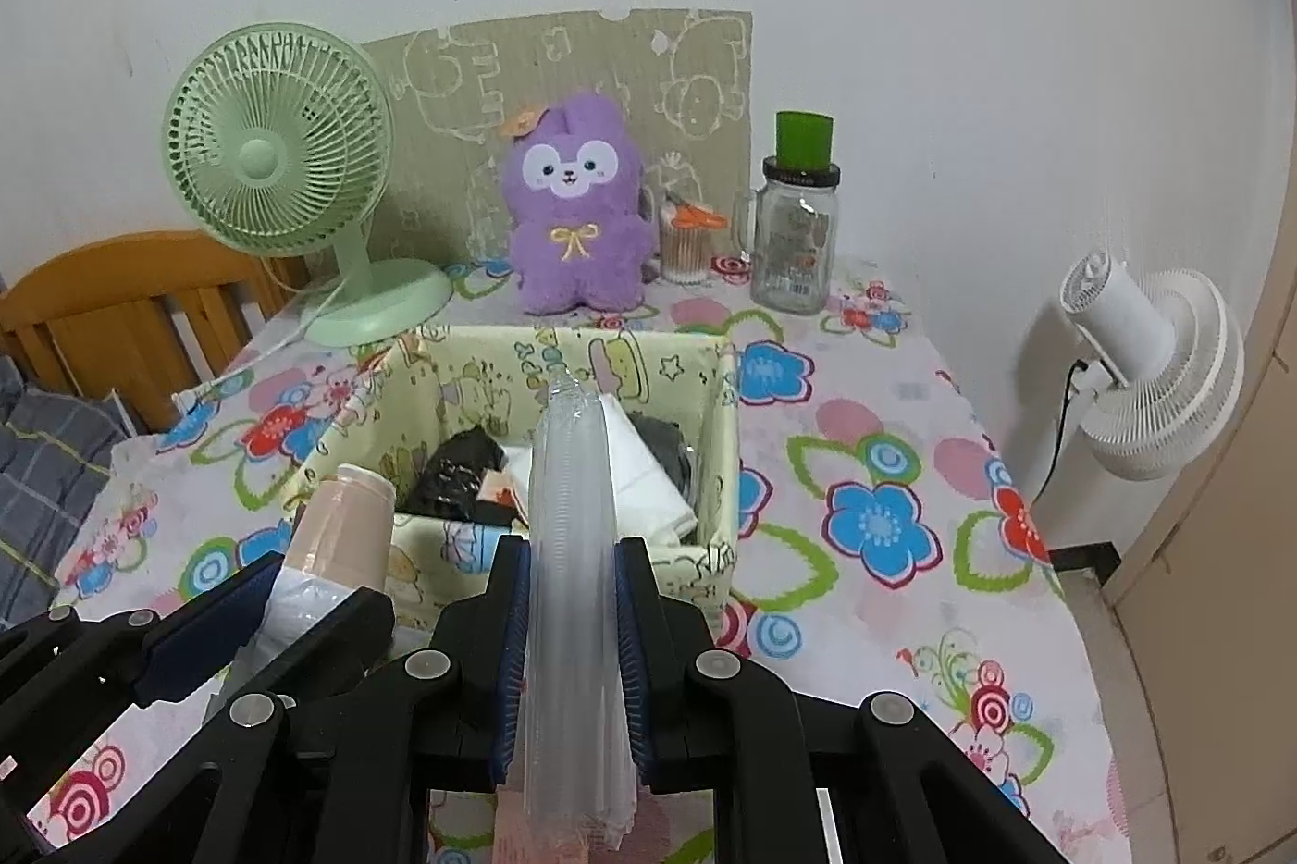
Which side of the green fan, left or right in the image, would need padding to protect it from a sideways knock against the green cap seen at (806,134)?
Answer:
Right
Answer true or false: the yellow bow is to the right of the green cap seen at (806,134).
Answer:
False
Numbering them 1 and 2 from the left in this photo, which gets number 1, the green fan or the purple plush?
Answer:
The green fan
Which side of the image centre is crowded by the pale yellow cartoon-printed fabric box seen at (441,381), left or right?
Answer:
Left
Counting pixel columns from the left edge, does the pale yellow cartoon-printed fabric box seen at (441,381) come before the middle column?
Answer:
Yes
